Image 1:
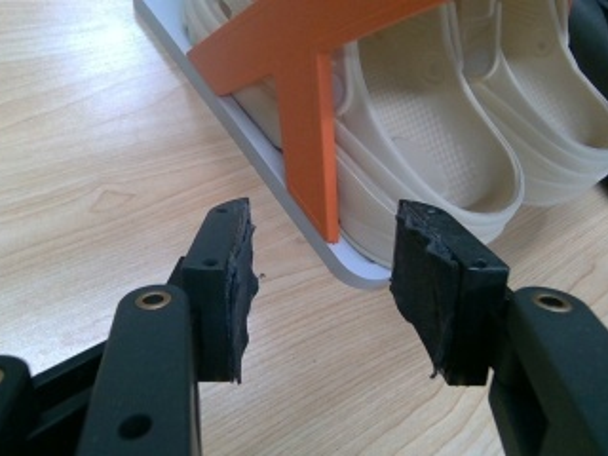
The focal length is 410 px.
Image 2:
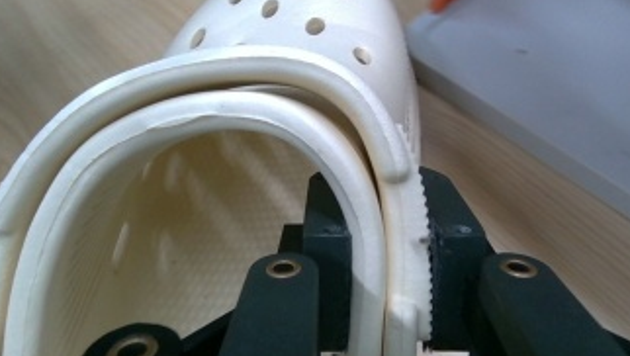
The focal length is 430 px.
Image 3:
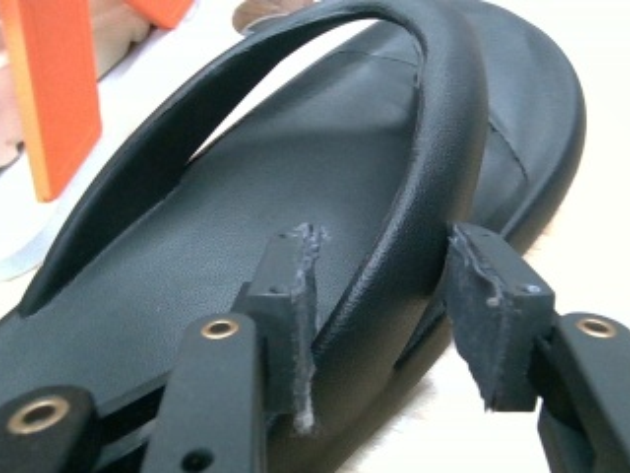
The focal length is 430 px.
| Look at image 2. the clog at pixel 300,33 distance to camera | 11.1 cm |
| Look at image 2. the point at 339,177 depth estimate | 7.8 cm |
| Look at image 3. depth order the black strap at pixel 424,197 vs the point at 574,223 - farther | The point at 574,223 |
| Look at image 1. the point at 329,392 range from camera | 18.6 cm |
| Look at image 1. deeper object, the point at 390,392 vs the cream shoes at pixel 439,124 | The cream shoes at pixel 439,124 |
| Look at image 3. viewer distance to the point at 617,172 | 16.0 cm |
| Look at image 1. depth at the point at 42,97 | 21.2 cm |
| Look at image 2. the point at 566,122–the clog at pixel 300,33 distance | 12.7 cm |
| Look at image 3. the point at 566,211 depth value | 15.3 cm |
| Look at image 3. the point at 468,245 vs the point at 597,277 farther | The point at 597,277 |
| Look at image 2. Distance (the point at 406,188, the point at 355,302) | 2.3 cm |
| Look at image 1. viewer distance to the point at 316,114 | 17.8 cm |
